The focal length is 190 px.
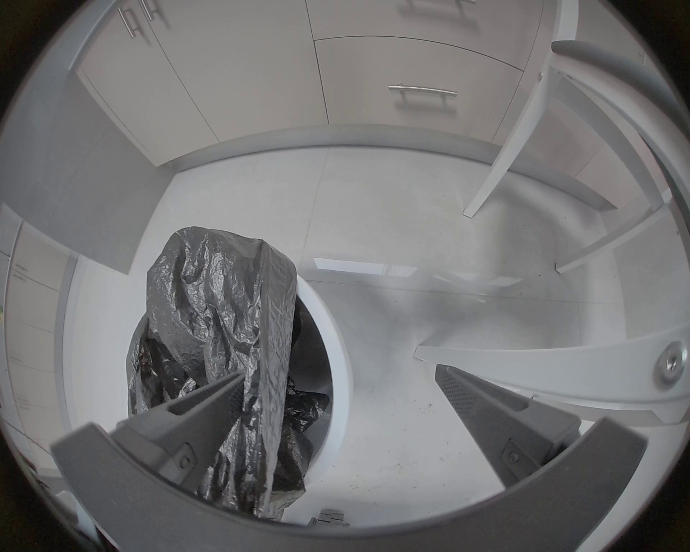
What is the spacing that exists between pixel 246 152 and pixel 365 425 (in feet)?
2.923

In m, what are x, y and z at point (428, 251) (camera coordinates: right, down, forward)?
(0.191, -0.055, 0.398)

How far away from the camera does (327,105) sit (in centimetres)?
35.4

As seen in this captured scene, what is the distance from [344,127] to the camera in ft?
1.394

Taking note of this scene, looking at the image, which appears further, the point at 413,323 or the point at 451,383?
the point at 413,323

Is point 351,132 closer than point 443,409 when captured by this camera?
No

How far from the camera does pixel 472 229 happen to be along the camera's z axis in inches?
15.70

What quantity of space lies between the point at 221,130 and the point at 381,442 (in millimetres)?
901

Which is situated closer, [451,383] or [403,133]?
[451,383]

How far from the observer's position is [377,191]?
46.3 centimetres

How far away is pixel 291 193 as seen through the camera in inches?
19.28

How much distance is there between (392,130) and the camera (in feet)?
1.362

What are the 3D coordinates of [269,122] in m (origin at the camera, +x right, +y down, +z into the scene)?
(-0.211, -0.429, 0.406)

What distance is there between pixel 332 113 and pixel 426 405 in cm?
69.2

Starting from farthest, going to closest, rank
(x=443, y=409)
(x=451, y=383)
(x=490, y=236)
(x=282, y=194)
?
(x=282, y=194)
(x=490, y=236)
(x=443, y=409)
(x=451, y=383)

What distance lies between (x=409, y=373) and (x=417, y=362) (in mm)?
27

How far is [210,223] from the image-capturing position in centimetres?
49.1

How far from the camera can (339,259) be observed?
41.1 centimetres

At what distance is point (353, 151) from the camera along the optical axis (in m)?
0.524

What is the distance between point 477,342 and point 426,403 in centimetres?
16.1

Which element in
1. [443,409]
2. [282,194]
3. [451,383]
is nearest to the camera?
[451,383]

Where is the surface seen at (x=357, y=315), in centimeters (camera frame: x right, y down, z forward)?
(2.5, 8.1, 36.9)

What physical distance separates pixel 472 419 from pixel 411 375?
305mm
